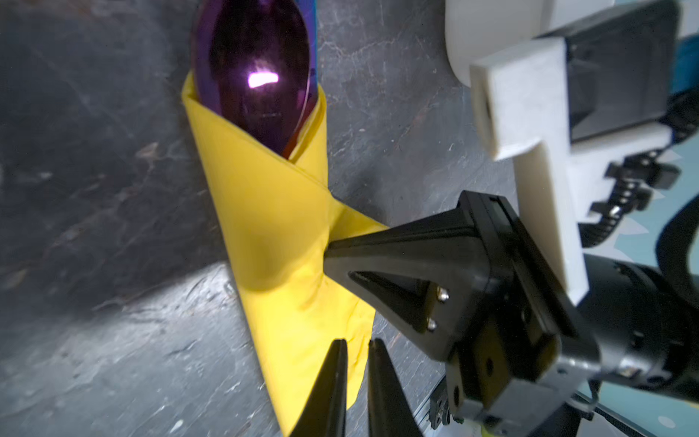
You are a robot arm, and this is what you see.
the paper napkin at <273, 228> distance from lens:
10.6 cm
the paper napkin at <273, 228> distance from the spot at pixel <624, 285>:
15.5 cm
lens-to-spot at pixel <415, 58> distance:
15.4 cm
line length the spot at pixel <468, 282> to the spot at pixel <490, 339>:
2.5 cm
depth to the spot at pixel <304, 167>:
10.7 cm
